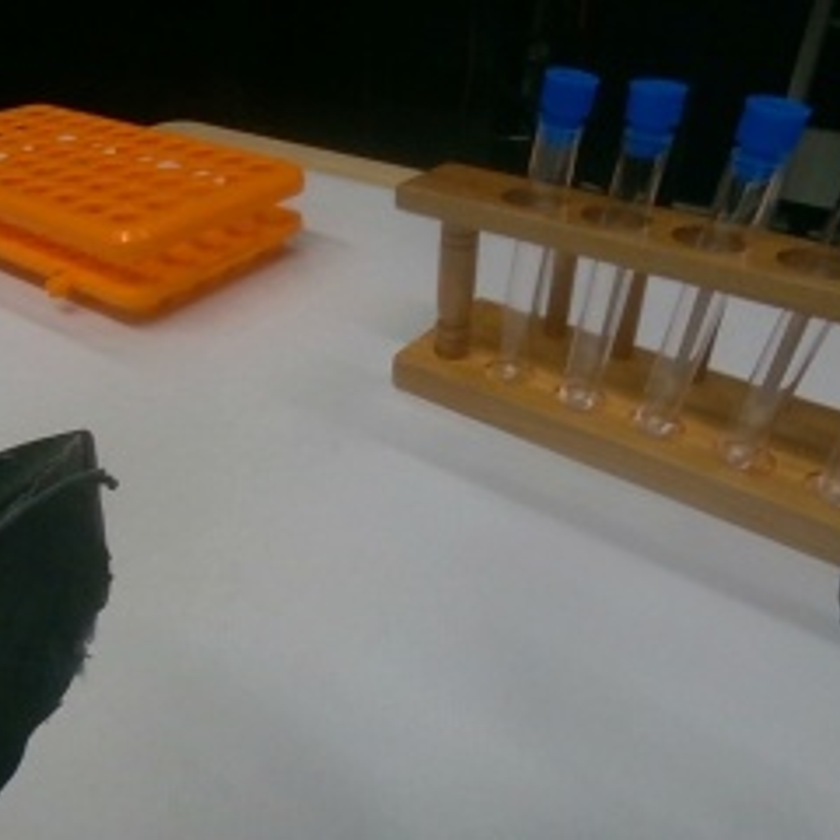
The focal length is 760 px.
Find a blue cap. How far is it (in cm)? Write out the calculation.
Location: (775, 117)
Edges: (739, 127), (791, 148)
Apparent size = sqrt((791 - 739)**2 + (148 - 127)**2) = 56 px
Actual size ~ 1.5 cm
Distance = focal length * actual size / apparent size = 760 * 1.5 / 56 = 20.4 cm
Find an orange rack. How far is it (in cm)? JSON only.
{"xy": [120, 208], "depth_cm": 35.4}
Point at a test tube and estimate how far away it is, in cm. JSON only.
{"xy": [656, 96], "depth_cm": 21.7}
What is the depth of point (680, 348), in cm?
24.9
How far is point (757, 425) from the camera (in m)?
0.249
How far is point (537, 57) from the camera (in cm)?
199.7
